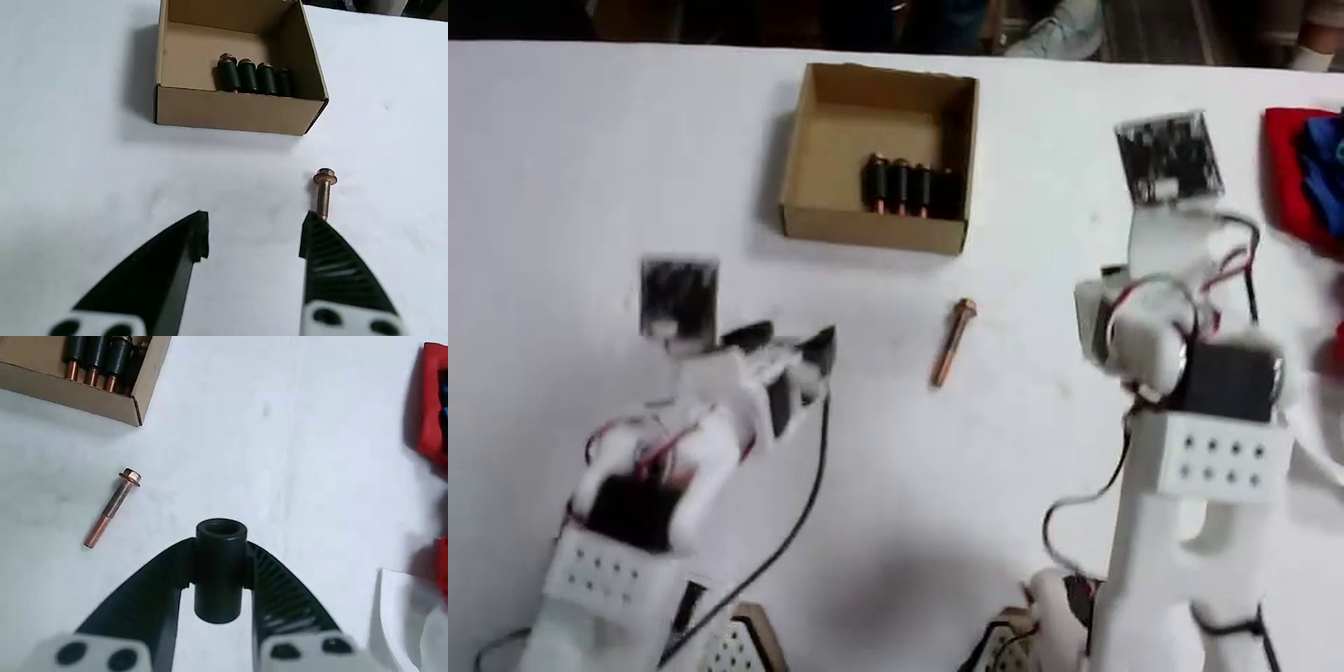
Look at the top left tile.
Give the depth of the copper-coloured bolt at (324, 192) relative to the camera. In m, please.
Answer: 0.278
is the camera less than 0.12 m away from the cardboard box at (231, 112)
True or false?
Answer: False.
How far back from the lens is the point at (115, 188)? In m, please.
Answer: 0.251
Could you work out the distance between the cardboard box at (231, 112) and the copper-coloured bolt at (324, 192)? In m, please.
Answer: 0.109
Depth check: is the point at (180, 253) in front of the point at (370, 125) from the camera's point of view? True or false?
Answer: True.
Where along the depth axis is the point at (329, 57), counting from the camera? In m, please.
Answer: 0.397
